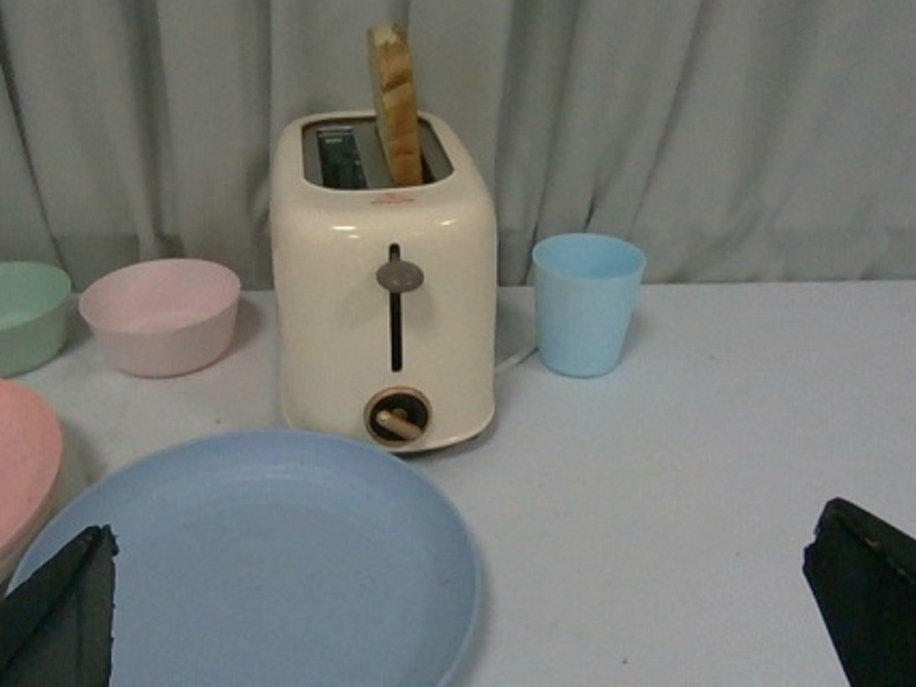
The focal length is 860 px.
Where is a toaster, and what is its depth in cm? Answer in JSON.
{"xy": [384, 266], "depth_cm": 44.3}
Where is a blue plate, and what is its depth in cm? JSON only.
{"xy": [298, 576], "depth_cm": 43.8}
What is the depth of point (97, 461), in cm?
53.6
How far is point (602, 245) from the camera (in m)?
0.616
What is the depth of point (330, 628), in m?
0.408
